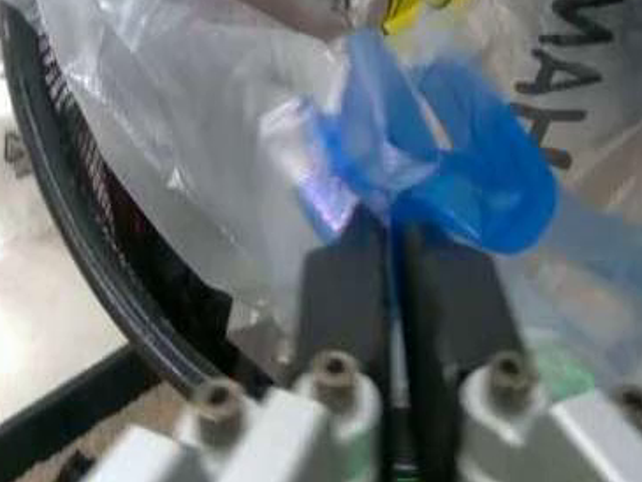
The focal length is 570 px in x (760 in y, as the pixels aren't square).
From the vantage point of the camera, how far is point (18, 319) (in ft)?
1.65

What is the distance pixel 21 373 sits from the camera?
1.712ft

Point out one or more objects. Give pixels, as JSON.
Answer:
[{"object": "bag", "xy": [458, 169]}]

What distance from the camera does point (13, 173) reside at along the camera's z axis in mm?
418

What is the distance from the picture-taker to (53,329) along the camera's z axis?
521 mm

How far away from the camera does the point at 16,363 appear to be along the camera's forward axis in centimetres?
51.5
